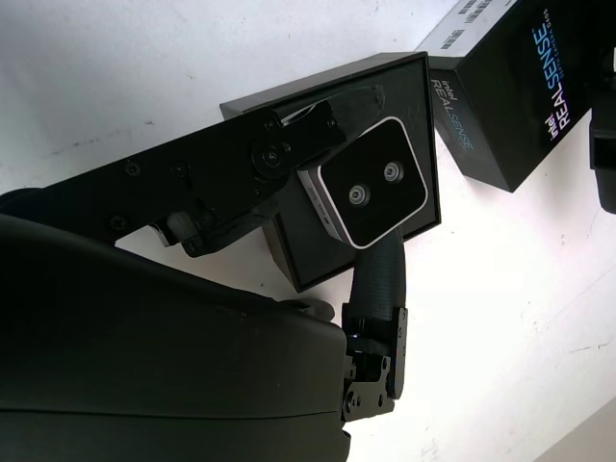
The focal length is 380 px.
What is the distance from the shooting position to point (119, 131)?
15.7cm

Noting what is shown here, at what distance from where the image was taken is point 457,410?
1.300ft

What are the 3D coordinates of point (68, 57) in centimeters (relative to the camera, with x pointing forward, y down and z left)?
(13.9, -6.5, 9.2)

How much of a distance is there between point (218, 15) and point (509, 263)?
290mm

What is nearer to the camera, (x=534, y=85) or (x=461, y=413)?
(x=534, y=85)

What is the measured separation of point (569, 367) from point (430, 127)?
469mm

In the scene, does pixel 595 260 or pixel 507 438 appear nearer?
pixel 595 260

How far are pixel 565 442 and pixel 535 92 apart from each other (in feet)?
2.118

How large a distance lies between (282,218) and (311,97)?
50 mm

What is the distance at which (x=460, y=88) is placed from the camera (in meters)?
0.176

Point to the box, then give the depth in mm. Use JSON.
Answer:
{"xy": [297, 245], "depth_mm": 171}

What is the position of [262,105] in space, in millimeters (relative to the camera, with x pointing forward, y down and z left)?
(141, -47, 20)

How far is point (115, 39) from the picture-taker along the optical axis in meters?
0.143

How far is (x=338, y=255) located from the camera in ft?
0.603

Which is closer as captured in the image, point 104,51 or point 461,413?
point 104,51

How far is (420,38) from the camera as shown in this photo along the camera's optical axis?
197mm

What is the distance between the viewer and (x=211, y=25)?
0.154 m

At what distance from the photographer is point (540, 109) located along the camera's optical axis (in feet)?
0.664
